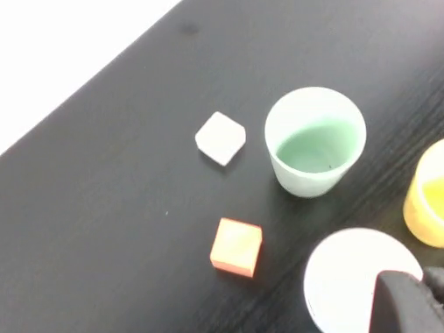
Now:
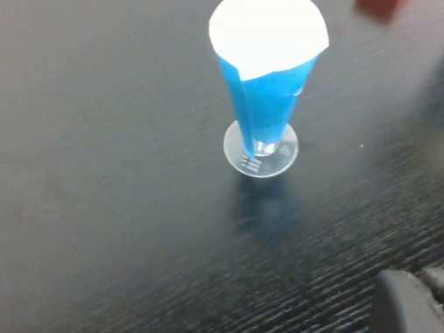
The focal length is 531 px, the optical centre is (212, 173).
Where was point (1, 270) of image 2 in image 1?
out of view
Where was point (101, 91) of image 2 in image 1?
out of view
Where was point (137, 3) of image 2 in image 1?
out of view
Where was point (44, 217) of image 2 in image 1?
out of view
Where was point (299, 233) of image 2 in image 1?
out of view
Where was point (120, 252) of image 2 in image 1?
out of view
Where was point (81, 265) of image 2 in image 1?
out of view
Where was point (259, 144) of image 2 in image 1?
out of view
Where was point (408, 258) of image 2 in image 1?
out of view
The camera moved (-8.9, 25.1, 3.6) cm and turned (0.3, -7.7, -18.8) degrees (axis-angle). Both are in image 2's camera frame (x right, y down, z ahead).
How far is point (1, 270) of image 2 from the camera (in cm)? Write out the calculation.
Same point in image 1: out of view, so can't triangulate
Estimated depth ≈ 36.4 cm
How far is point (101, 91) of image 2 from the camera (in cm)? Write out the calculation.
Same point in image 1: out of view, so can't triangulate
Estimated depth ≈ 42.5 cm
